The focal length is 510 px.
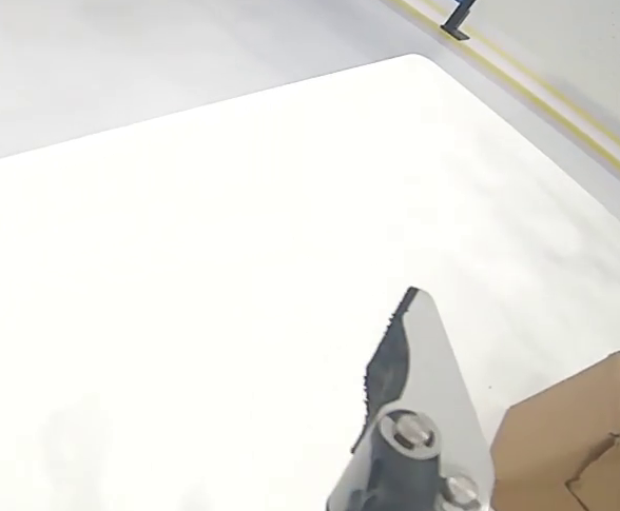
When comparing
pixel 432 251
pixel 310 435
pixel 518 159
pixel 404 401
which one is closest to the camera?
pixel 404 401

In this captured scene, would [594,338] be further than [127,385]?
Yes

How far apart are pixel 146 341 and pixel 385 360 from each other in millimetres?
179

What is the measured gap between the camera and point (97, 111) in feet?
4.230

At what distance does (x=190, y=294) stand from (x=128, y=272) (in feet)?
0.132

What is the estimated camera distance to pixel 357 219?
1.439 feet

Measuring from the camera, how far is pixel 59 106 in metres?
1.228

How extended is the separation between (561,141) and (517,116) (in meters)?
0.238

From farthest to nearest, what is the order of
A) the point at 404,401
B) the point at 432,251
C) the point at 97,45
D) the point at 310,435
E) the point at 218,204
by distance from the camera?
the point at 97,45, the point at 432,251, the point at 218,204, the point at 310,435, the point at 404,401

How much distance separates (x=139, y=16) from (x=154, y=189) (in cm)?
167.6

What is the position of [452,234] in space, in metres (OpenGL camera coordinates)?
(0.119, 0.018, -0.496)

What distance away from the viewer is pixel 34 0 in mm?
1479

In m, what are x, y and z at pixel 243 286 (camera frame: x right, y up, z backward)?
(-0.041, -0.019, -0.328)

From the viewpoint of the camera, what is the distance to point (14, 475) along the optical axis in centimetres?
18.6

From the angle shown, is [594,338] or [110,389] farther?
[594,338]

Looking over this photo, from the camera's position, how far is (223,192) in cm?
37.3

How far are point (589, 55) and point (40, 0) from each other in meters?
2.508

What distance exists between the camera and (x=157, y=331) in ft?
0.892

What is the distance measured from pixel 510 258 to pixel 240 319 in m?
0.300

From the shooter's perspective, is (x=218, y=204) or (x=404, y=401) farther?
(x=218, y=204)

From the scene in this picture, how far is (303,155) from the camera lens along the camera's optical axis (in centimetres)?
45.6

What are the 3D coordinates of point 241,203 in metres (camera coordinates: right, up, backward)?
(-0.048, 0.038, -0.376)

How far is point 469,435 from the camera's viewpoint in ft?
0.330
